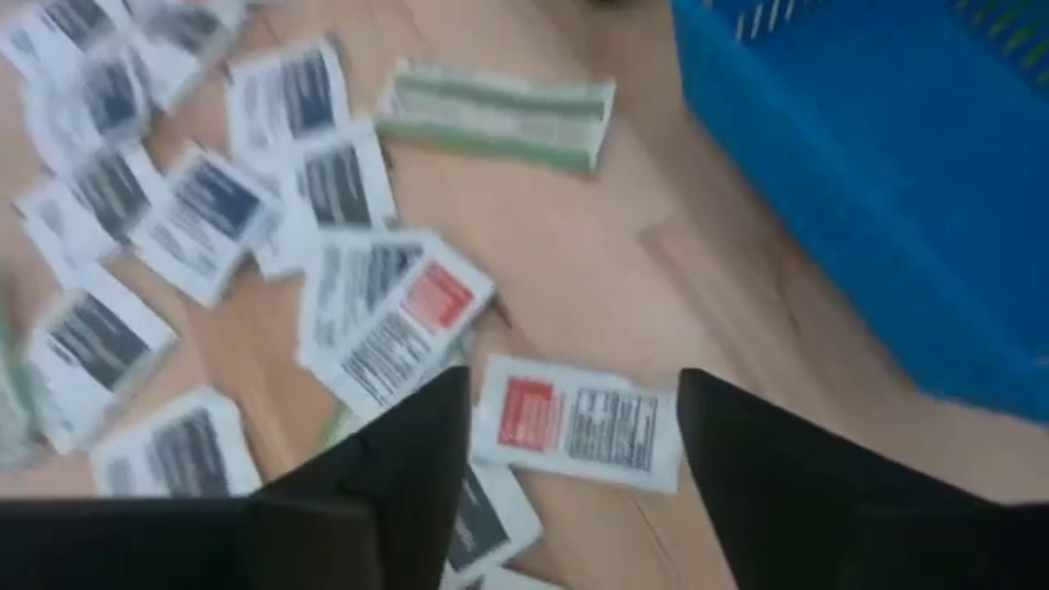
> Turn the image a quarter turn anticlockwise: which of the red label at [438, 300] or the white packet at [566, 420] is then nearer the right-hand edge?
the white packet
> Suppose the red-printed packet at [395, 346] is moved to where the white packet at [566, 420] now sits. Which way does it go in the image, left or right?
right
> Taking x as the pixel column, increasing rightward, which object would argmax over x return: the red-printed packet at [395, 346] or the white packet at [566, 420]?
the white packet
